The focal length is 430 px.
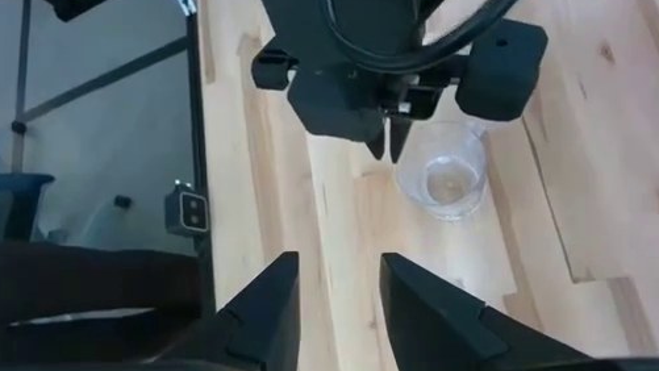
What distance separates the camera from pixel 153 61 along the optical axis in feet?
6.057

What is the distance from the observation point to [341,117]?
0.784 feet

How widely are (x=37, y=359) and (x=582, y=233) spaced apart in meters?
0.843

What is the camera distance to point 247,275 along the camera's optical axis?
484mm

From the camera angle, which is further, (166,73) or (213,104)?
(166,73)

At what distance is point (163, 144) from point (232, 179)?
4.267 feet

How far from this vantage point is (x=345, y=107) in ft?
0.758

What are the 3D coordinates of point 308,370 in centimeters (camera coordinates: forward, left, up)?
(43.3, 2.2, -19.0)

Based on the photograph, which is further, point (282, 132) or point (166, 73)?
point (166, 73)

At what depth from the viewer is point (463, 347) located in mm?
67

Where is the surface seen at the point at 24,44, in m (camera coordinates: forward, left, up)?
(2.258, 1.669, 0.774)

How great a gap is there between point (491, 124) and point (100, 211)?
5.488 feet

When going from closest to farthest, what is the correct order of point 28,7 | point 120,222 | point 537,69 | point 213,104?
point 537,69
point 213,104
point 120,222
point 28,7

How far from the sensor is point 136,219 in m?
1.646

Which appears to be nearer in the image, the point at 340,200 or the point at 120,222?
the point at 340,200

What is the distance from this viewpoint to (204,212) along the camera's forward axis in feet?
1.667

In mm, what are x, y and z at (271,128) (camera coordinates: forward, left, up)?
(523, 71, 70)

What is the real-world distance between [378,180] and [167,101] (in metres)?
1.517

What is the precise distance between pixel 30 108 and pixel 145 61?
75.8 cm

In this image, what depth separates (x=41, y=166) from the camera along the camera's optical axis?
194.8 cm

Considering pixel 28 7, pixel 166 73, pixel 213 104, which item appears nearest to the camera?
pixel 213 104

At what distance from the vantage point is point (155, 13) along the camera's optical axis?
1.918m

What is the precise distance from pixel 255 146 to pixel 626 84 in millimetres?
382
